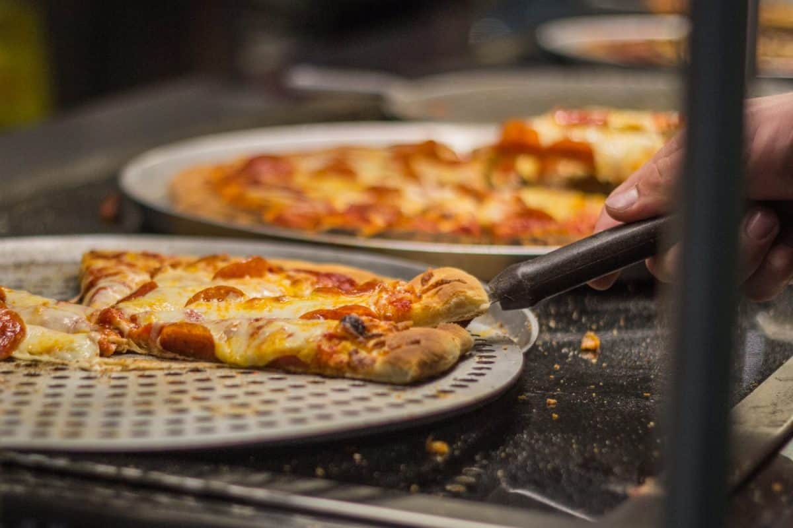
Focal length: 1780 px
farther from viewpoint the whole pizza located at (x=440, y=183) vs the cheese pizza slice located at (x=285, y=290) - the whole pizza
larger item between the cheese pizza slice located at (x=285, y=290) and the whole pizza located at (x=440, y=183) - the whole pizza
distance camera to the pizza server located at (x=576, y=264) - 32.1 in
